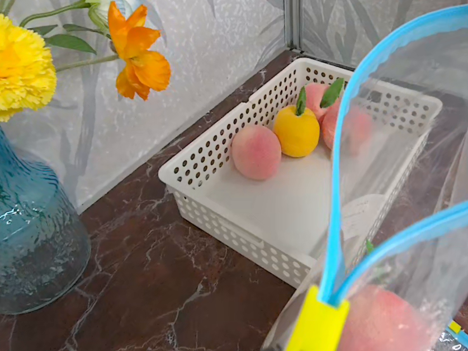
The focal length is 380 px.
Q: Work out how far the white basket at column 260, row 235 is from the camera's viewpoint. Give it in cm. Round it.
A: 39
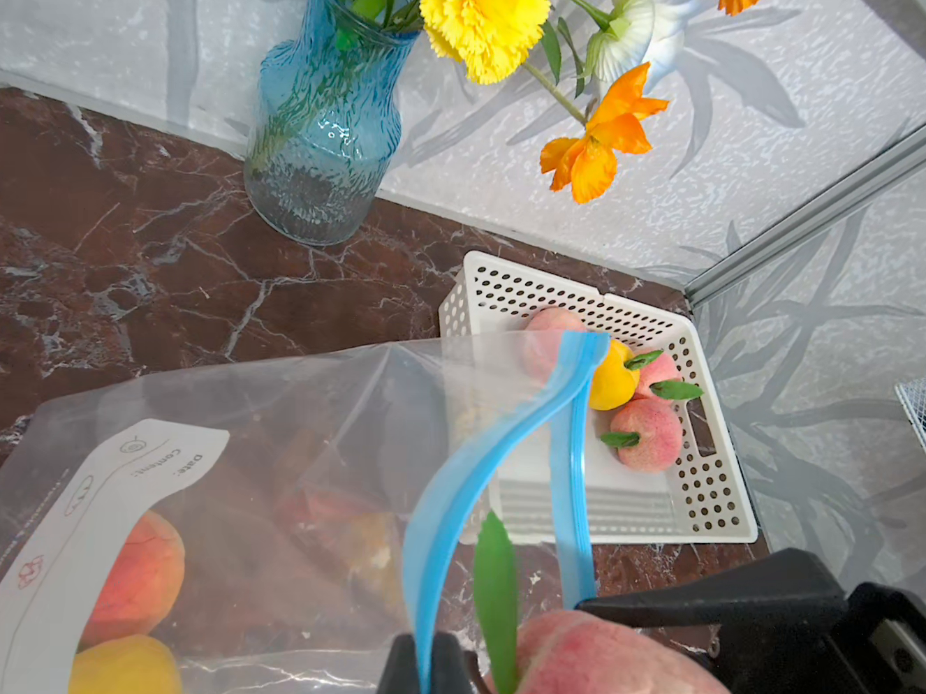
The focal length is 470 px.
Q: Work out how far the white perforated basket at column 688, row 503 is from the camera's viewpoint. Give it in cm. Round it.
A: 56
